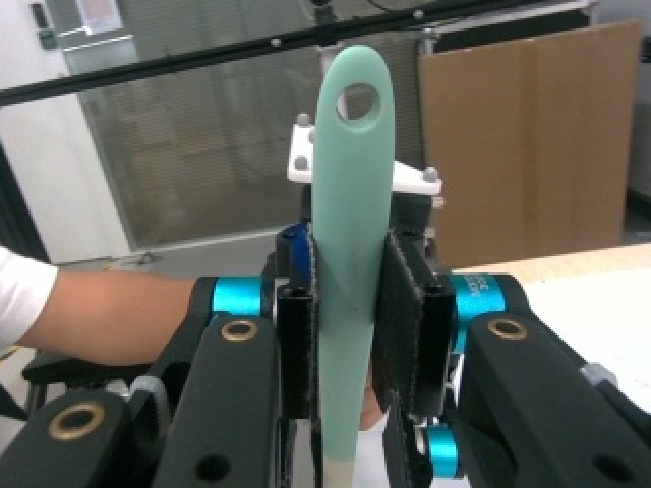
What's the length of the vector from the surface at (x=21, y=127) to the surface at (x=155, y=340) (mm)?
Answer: 2761 millimetres
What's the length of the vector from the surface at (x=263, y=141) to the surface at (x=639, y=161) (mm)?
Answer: 1875 millimetres
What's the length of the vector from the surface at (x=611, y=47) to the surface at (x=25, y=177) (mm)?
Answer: 3020 millimetres
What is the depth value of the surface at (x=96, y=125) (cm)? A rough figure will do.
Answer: 251 centimetres
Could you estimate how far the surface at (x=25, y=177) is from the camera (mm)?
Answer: 2576 millimetres
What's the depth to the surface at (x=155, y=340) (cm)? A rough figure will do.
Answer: 38 centimetres
